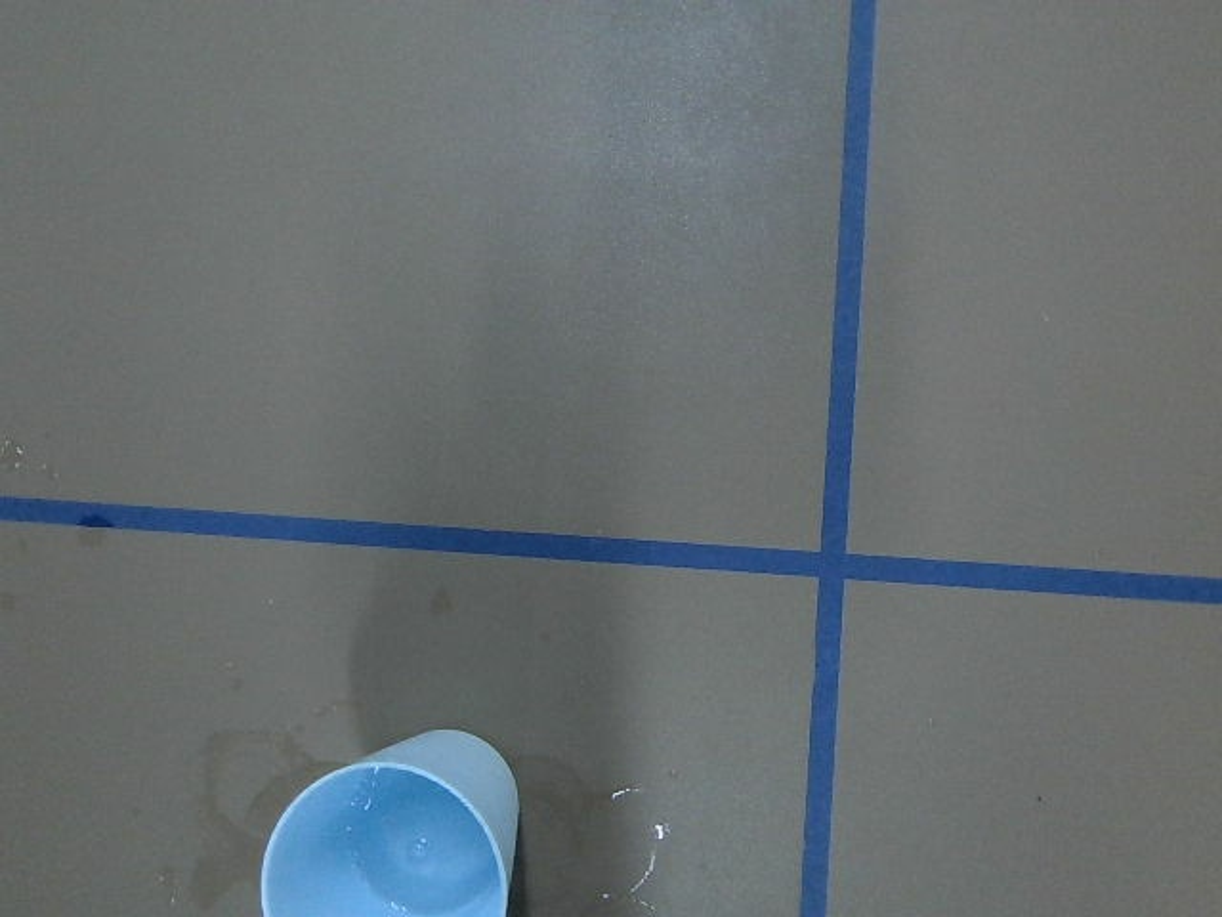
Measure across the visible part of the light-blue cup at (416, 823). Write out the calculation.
True size: about 7.8 cm
Edge pixels: (279, 823), (516, 823)
Size in pixels = 516 - 279 = 237 px
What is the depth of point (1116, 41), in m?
0.348
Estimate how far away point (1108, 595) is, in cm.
33.8
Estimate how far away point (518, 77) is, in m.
0.364
